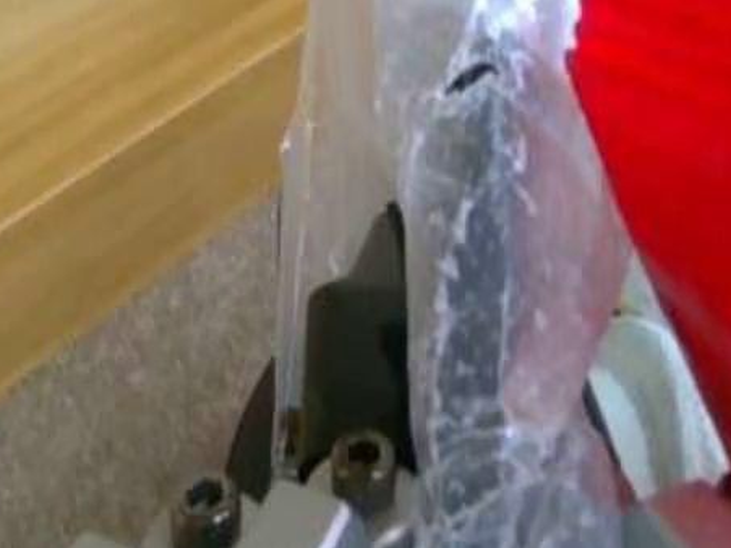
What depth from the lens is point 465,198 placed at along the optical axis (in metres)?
0.09

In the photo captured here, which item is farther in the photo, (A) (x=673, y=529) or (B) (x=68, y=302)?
(B) (x=68, y=302)

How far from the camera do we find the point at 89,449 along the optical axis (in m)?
0.32

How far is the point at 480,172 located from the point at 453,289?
0.036 ft

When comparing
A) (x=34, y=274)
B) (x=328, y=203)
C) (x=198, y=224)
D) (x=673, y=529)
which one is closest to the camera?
(x=673, y=529)

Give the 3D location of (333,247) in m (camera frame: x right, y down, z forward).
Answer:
(-0.005, -0.003, 0.127)

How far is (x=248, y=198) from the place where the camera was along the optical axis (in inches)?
14.47

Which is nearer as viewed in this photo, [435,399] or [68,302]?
[435,399]

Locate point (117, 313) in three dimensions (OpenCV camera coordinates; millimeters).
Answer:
(-107, 13, 344)

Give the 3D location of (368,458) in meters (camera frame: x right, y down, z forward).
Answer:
(0.000, 0.017, 0.097)

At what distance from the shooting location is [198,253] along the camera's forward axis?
14.37 inches

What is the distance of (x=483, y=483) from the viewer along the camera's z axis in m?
0.09

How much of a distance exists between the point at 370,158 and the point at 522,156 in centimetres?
2.8

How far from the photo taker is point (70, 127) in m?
0.28

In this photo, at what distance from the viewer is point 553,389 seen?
9.4 cm

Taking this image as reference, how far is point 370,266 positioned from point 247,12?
0.777ft

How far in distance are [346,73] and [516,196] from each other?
0.04m

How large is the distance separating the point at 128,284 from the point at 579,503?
0.28m

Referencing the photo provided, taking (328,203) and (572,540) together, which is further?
(328,203)

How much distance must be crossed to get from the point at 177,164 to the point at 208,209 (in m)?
0.04

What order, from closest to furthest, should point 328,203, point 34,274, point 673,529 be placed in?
point 673,529, point 328,203, point 34,274

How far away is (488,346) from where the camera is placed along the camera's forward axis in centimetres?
9.2

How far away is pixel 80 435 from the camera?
1.056 feet
